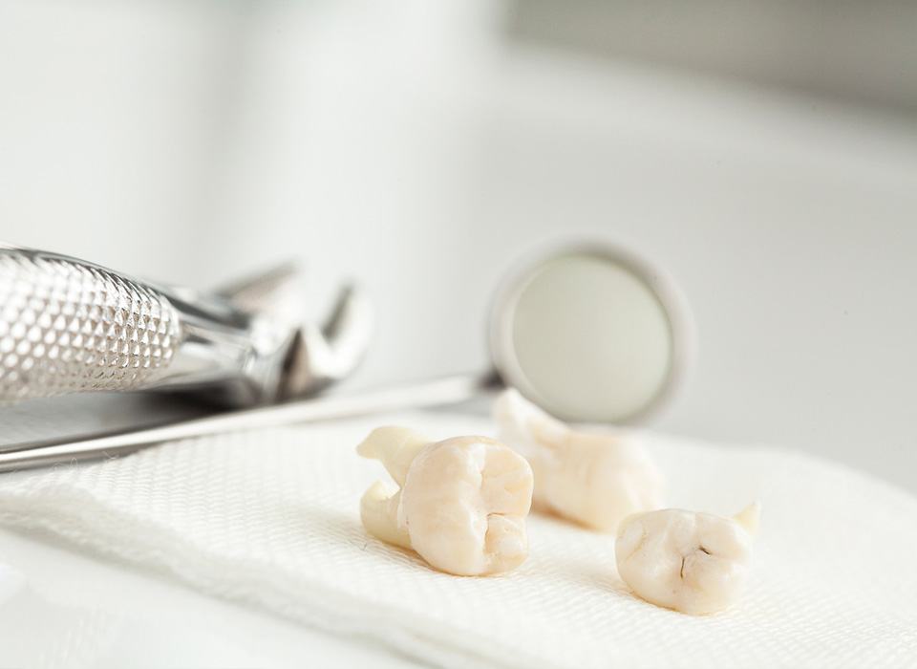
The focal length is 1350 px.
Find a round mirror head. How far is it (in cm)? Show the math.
Position in the image: (591, 335)
Edges: (492, 322), (689, 347)
Apparent size = sqrt((689 - 492)^2 + (347 - 322)^2) = 199 px
Physical size: about 2.3 cm
Distance from the camera = focal length * physical size / apparent size = 1350 * 2.3 / 199 = 15.6 cm
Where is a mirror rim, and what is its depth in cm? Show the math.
Position in the image: (618, 259)
Edges: (490, 311), (694, 334)
Apparent size = sqrt((694 - 490)^2 + (334 - 311)^2) = 205 px
Physical size: about 2.4 cm
Distance from the camera = focal length * physical size / apparent size = 1350 * 2.4 / 205 = 15.8 cm
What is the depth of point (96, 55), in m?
0.190
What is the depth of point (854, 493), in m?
0.141
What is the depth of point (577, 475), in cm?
12.5
